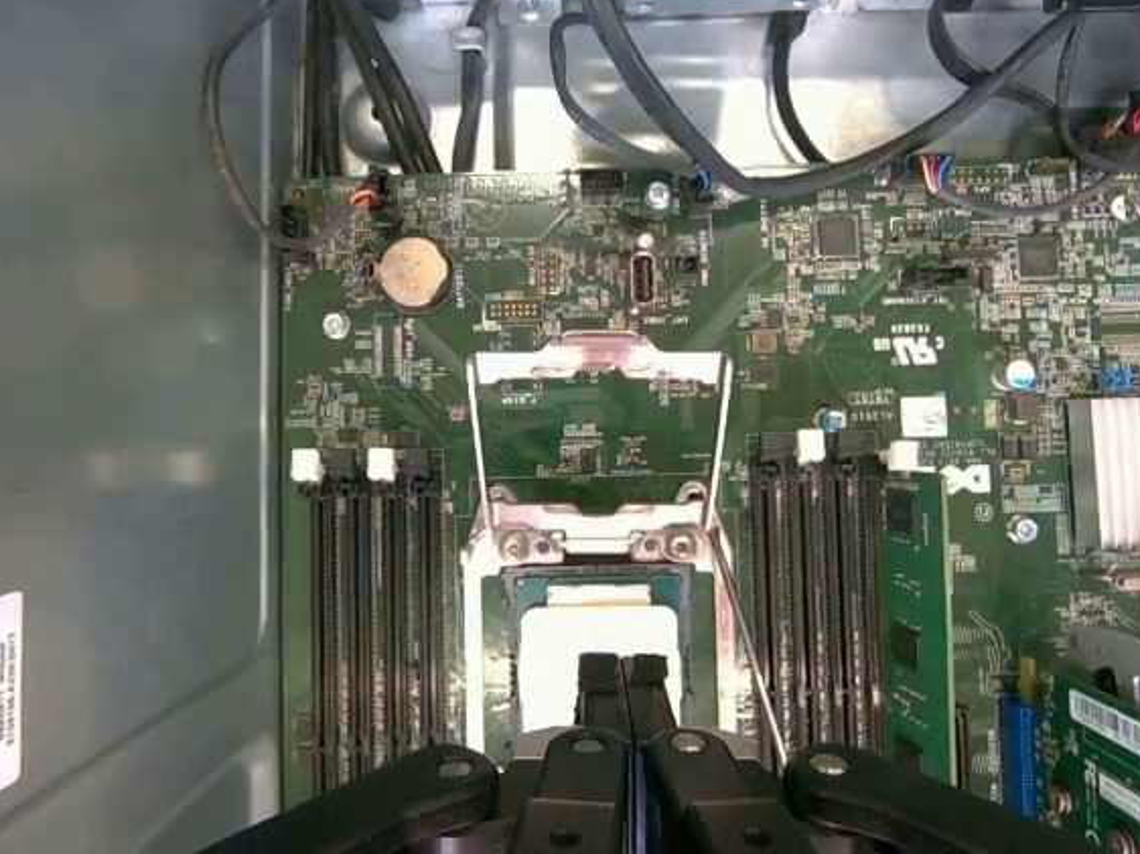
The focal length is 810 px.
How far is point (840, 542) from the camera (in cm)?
22.4
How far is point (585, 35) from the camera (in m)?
0.25
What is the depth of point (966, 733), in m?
0.22
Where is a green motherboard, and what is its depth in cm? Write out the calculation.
Position in the image: (903, 345)
Edges: (282, 501), (1074, 501)
Size in pixels = 1074 − 282 = 792 px
Actual size ≈ 22.5 cm
Depth = focal length × actual size ÷ size in pixels = 810 × 22.5 ÷ 792 = 23.0 cm
